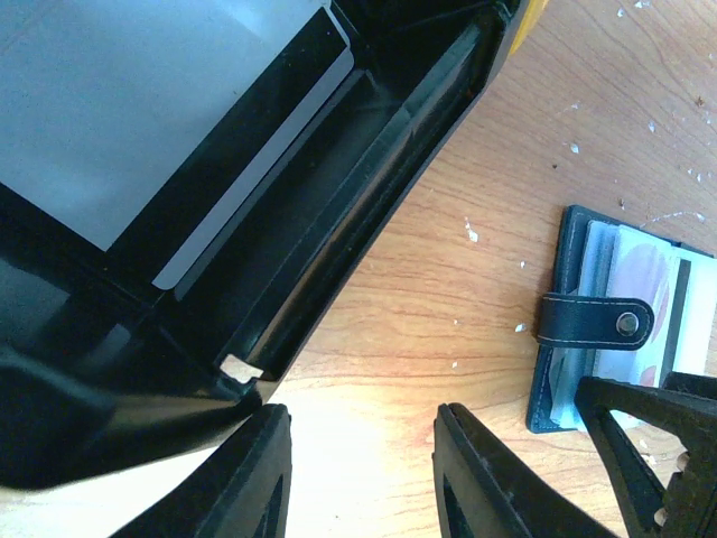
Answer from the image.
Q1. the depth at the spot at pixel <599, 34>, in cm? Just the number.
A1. 20

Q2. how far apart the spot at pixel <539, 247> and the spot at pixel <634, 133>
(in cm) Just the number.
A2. 9

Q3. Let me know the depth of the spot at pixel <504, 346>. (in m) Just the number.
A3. 0.18

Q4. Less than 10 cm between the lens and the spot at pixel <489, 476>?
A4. Yes.

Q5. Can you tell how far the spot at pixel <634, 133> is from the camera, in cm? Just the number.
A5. 22

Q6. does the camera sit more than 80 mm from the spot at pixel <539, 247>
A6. Yes.

